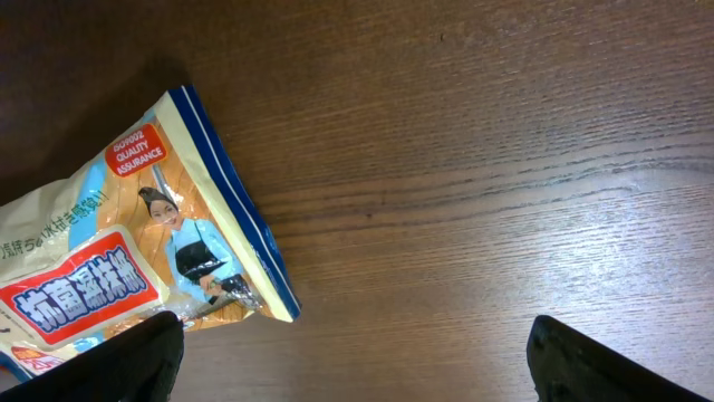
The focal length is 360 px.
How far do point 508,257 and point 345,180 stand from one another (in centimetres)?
10.2

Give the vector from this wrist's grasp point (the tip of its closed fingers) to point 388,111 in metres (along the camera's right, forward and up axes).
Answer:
(0.018, 0.086, 0.079)

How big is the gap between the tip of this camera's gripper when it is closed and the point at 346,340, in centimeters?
15.6

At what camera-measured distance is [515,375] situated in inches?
9.29

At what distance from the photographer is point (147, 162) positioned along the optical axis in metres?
0.169

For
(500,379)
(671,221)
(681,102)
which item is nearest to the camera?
(681,102)

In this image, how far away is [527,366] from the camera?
232 mm

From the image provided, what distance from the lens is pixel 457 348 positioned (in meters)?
0.233

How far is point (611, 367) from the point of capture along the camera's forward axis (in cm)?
6.6

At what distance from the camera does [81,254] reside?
0.628ft

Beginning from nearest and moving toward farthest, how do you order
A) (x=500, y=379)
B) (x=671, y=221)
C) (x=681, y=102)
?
1. (x=681, y=102)
2. (x=671, y=221)
3. (x=500, y=379)

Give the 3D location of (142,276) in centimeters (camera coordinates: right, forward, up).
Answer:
(-11.5, 19.5, -4.2)

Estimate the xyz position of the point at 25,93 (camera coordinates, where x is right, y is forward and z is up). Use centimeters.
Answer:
(-18.2, 19.8, 5.9)

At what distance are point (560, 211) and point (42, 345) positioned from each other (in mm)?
308

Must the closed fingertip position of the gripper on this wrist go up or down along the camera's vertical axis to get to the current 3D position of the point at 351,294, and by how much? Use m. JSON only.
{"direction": "down", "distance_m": 0.024}

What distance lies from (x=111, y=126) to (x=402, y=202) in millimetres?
167

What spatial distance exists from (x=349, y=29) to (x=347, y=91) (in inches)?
1.10

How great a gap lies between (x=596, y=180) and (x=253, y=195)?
0.182 metres

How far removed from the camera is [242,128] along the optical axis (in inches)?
7.57

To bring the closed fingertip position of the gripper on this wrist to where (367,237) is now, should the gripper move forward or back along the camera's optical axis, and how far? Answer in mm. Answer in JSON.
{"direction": "forward", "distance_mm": 114}

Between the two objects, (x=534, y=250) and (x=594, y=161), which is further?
(x=534, y=250)

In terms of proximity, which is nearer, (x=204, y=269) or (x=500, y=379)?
(x=204, y=269)

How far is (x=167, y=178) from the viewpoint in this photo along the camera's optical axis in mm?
172

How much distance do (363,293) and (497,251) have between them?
83mm

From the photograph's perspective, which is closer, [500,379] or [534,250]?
[534,250]

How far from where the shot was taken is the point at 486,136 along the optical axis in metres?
0.181

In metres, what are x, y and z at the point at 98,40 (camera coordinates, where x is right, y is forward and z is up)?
(-0.130, 0.183, 0.081)
